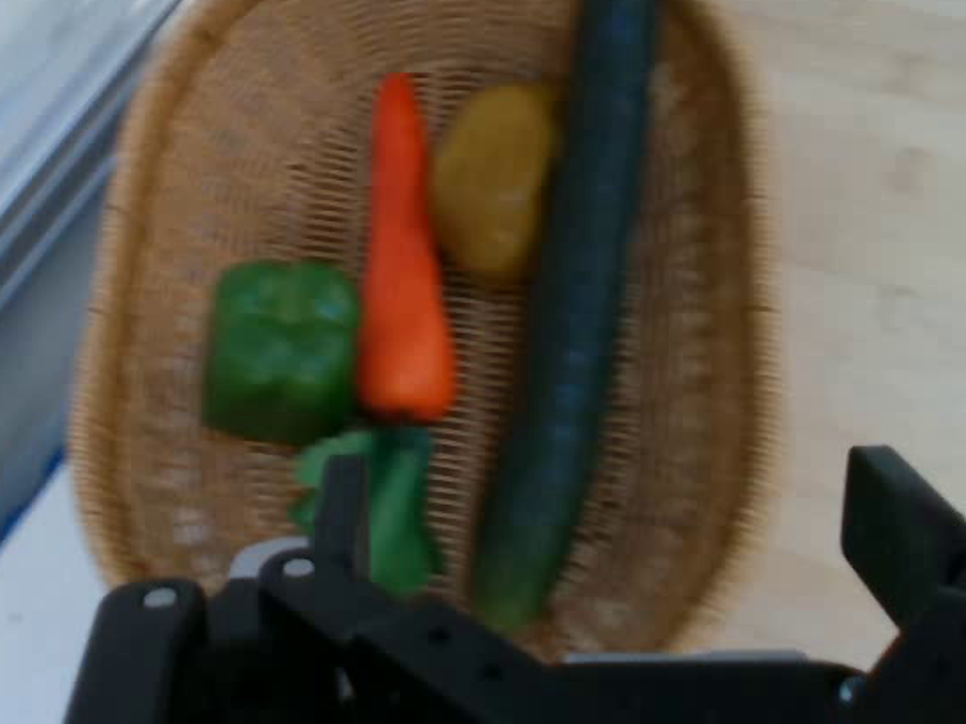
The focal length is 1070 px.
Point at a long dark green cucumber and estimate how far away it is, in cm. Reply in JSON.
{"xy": [551, 448], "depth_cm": 40.3}
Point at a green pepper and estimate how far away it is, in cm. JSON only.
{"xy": [280, 369], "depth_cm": 39.7}
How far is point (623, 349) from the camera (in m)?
0.456
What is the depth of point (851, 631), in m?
0.408
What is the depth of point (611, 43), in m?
0.422
